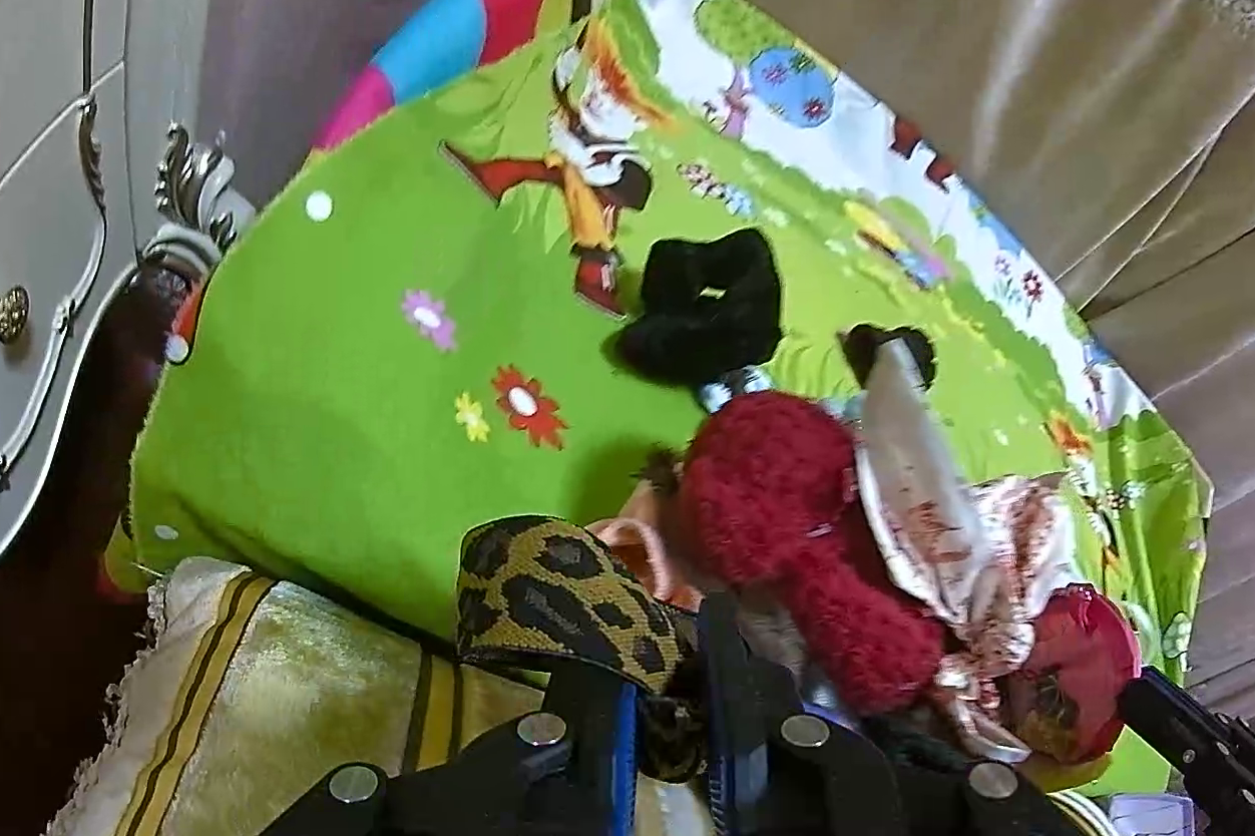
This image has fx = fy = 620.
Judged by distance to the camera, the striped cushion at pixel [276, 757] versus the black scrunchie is closer.
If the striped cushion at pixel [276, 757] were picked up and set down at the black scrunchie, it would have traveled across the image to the right.
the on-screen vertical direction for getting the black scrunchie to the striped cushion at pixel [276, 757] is down
